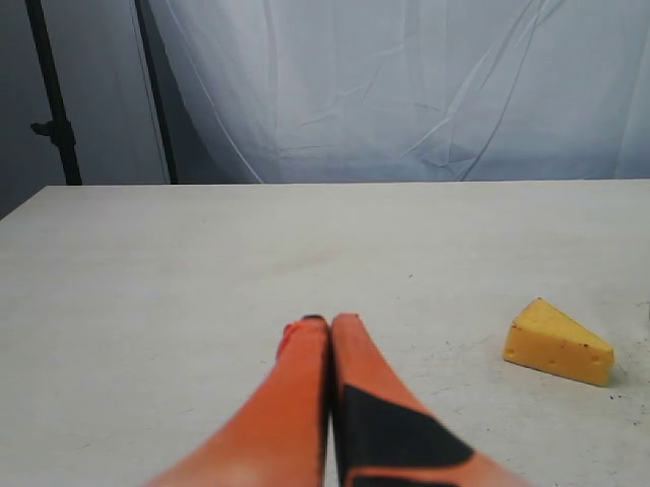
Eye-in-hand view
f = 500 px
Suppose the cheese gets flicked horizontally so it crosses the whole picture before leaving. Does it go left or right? left
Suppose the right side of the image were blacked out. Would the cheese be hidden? yes
